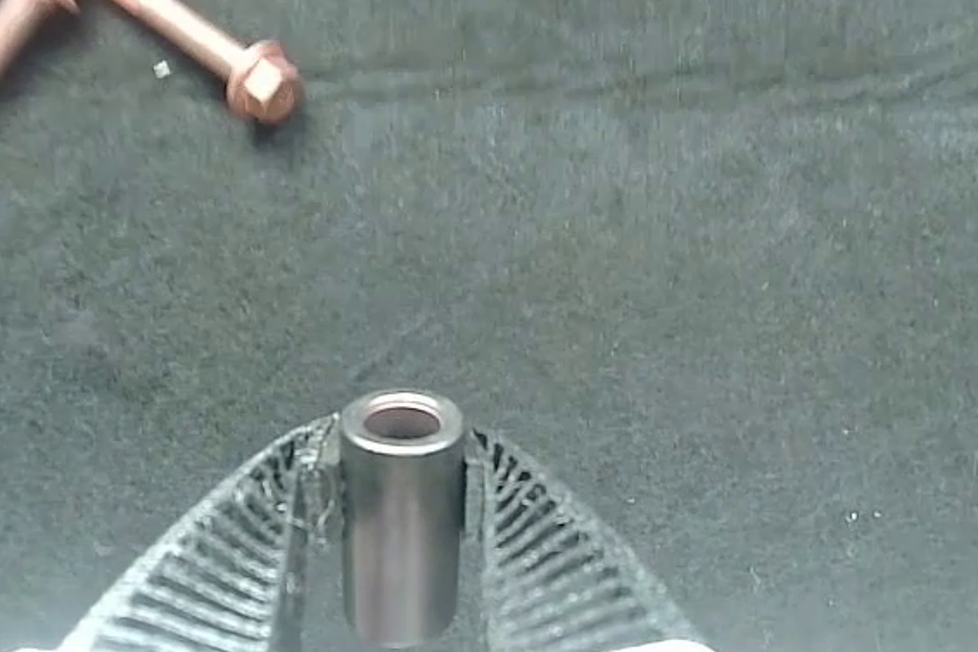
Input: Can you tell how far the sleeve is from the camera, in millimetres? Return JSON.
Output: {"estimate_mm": 120}
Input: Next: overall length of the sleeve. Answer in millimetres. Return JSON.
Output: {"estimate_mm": 41}
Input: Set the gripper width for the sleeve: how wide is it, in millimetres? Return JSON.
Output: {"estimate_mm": 19}
